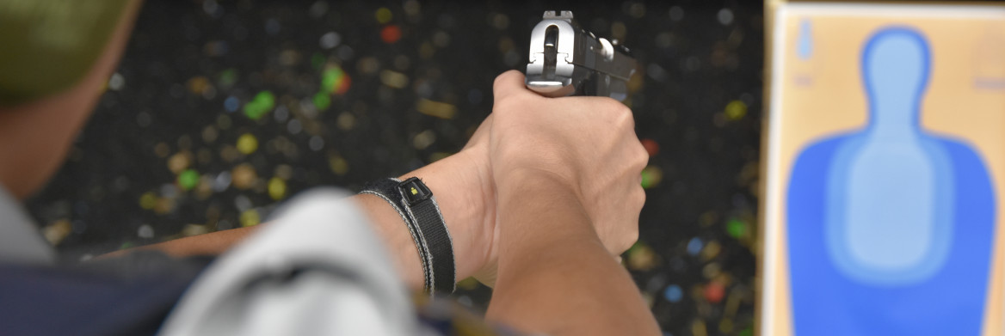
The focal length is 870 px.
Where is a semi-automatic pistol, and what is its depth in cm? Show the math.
Location: (576, 60)
Endpoints: (531, 44), (627, 79)
Size in pixels = sqrt((627 - 531)^2 + (79 - 44)^2) = 102 px
Physical size: about 5.5 cm
Distance = focal length * physical size / size in pixels = 870 * 5.5 / 102 = 46.9 cm
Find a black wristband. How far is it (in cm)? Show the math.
Location: (431, 232)
Endpoints: (412, 178), (453, 292)
Size in pixels = sqrt((453 - 412)^2 + (292 - 178)^2) = 121 px
Physical size: about 6.5 cm
Distance = focal length * physical size / size in pixels = 870 * 6.5 / 121 = 46.7 cm
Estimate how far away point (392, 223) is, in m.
0.455
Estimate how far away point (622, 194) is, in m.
0.470
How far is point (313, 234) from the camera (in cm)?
18.8
